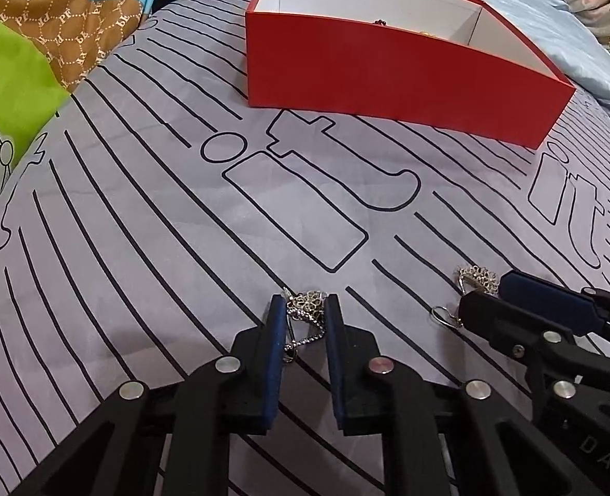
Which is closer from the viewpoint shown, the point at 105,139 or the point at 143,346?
the point at 143,346

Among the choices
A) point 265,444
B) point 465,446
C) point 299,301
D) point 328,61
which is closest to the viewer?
point 465,446

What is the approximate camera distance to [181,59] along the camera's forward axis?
0.692 ft

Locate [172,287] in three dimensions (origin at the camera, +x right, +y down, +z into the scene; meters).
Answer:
(-0.057, 0.018, 0.129)

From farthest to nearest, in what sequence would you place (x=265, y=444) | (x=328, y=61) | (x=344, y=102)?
(x=344, y=102)
(x=328, y=61)
(x=265, y=444)

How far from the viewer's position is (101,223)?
0.138 m

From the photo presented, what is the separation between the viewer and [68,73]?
0.772 ft

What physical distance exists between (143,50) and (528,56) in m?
0.344

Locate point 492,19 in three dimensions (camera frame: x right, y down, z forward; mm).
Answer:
(197, -231, 223)

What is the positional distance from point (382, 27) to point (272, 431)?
0.193 metres

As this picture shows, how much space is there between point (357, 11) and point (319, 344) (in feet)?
1.053

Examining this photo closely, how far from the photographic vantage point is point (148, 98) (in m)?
0.185

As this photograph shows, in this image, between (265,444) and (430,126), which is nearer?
(265,444)

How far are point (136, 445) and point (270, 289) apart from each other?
3.42 inches

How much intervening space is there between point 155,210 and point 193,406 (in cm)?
10.8

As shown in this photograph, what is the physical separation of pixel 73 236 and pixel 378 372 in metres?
0.152

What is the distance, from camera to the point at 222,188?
154mm

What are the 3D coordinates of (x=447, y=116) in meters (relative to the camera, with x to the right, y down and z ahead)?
(0.096, -0.086, 0.184)

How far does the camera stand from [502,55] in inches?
8.85

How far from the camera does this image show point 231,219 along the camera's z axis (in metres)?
0.147

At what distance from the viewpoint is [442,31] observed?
27.2 cm

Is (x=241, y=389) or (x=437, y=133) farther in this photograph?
(x=437, y=133)

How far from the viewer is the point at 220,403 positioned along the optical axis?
0.224 feet
